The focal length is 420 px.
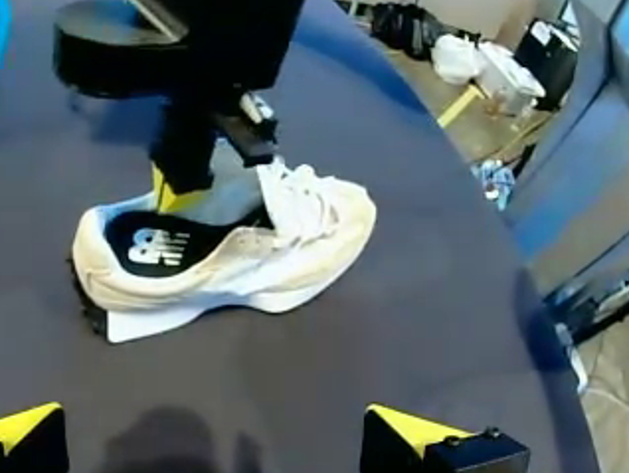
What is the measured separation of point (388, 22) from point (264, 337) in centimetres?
234.6

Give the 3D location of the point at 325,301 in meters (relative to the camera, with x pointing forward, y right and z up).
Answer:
(0.407, 0.011, -0.063)

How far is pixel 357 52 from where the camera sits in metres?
0.689

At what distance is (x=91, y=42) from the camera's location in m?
0.139

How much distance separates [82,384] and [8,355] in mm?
77

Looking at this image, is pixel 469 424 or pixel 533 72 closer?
pixel 469 424

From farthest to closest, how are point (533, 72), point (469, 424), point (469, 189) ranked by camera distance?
point (533, 72), point (469, 189), point (469, 424)

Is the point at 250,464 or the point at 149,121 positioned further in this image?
the point at 149,121

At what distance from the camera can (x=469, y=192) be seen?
1.845 ft

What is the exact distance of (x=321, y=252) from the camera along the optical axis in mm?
369

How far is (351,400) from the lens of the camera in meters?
0.361

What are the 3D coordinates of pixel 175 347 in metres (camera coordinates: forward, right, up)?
(0.340, -0.119, -0.097)

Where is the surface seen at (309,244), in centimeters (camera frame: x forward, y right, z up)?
(35.9, -0.4, -0.7)

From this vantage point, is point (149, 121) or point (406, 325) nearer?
point (406, 325)

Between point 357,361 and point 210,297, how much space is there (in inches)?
6.04

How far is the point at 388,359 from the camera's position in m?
0.393

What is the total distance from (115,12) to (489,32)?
3161 millimetres

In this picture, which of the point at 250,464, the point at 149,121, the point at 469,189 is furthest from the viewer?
the point at 469,189

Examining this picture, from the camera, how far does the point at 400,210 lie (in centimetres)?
50.2

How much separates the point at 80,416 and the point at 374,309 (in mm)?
294

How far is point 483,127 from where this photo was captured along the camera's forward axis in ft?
7.097

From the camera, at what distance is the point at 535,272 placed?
0.819 meters

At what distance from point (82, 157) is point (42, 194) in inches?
2.63
